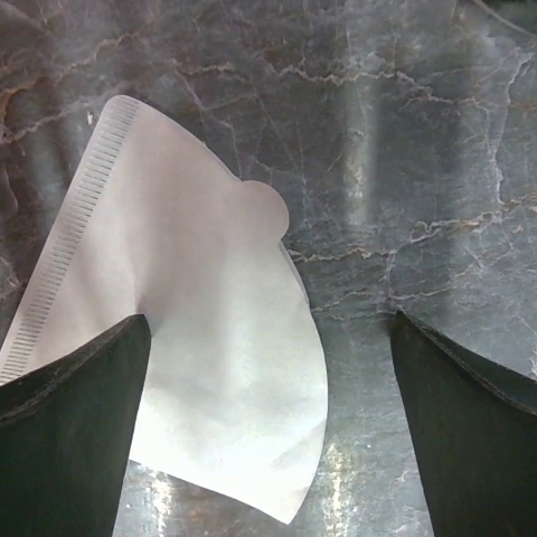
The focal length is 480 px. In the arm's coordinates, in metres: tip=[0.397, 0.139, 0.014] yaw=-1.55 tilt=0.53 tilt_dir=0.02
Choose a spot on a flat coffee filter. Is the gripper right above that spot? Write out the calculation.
Flat coffee filter: pixel (190, 281)
Going straight down, the gripper lands at: (270, 324)
Error right in the image ≈ -0.024 m
Error up in the image ≈ 0.014 m
Image right, in the arm's axes = (cos(yaw), sin(yaw)) = (cos(-1.55), sin(-1.55)) = (0.021, -1.000)
Image up, in the arm's axes = (-sin(yaw), cos(yaw)) = (1.000, 0.021)
Move = error right * image right + error up * image up = -0.024 * (0.021, -1.000) + 0.014 * (1.000, 0.021) = (0.013, 0.024) m
Target = tip + move = (0.397, 0.139) + (0.013, 0.024) = (0.410, 0.163) m
Distance to move = sqrt(0.013^2 + 0.024^2) = 0.027 m
Lined up (within 0.02 m)? 0.027 >= 0.02, so no
